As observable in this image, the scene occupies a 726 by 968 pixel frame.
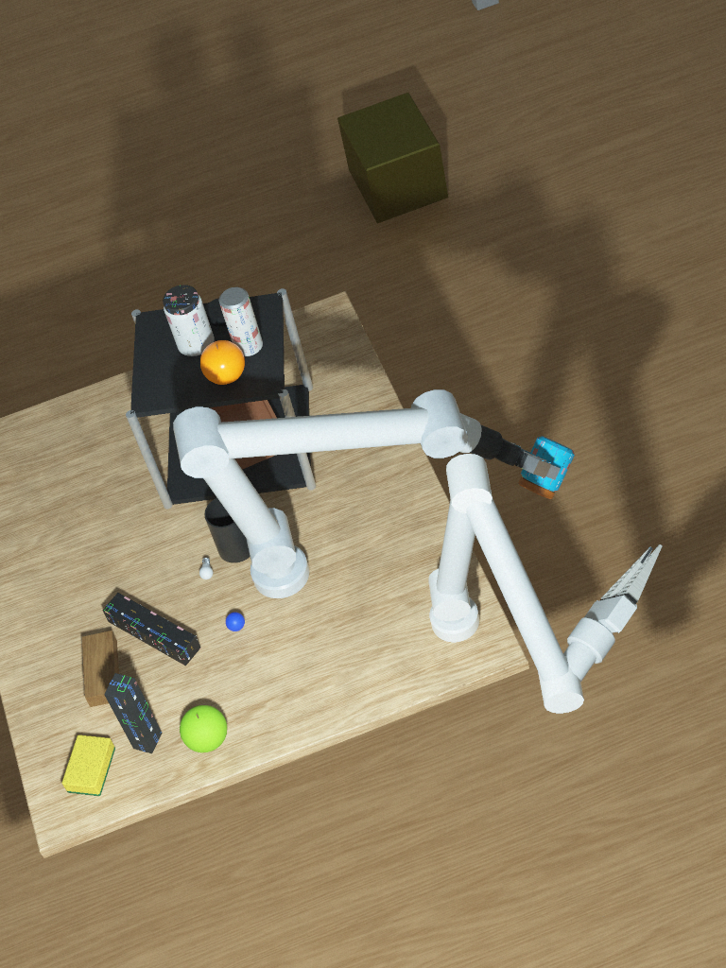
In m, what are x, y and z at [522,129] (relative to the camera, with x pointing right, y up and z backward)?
(0.456, 1.014, -4.998)

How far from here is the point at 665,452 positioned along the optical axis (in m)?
4.219

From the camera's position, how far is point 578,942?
11.510ft

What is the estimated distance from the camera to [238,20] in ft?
18.108

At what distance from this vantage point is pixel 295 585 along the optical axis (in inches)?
124.05

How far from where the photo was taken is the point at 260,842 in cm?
375.7

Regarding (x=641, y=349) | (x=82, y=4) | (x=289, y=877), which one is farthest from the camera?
(x=82, y=4)

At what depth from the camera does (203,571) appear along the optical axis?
10.511 feet

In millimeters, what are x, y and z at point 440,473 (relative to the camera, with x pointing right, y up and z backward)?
(192, 27, -4290)

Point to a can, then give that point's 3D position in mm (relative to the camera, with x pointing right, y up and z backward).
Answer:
(241, 320), at (-215, 289, -3090)

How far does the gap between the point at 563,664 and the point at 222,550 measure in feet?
2.367

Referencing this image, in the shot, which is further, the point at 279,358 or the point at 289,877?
the point at 289,877

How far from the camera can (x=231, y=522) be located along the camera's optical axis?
3.249 m

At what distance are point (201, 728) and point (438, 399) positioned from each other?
0.686 meters

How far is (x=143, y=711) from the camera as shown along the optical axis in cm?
294.6

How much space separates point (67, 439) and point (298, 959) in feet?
3.819

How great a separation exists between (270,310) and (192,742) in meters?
0.816

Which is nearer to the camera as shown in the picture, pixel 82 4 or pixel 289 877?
pixel 289 877

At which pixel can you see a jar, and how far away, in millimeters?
(187, 319), 3108 millimeters
